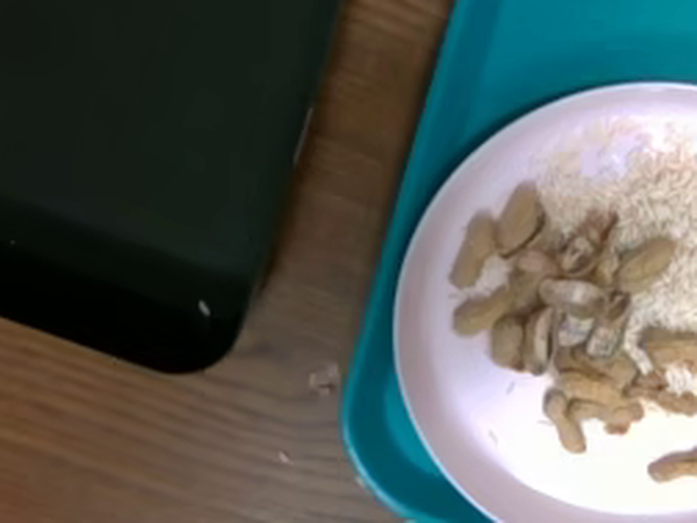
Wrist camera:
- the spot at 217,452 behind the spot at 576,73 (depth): 7.2 cm
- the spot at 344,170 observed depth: 34.8 cm
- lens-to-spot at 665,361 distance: 31.3 cm
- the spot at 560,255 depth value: 32.1 cm
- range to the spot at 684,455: 33.4 cm
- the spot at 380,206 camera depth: 34.8 cm
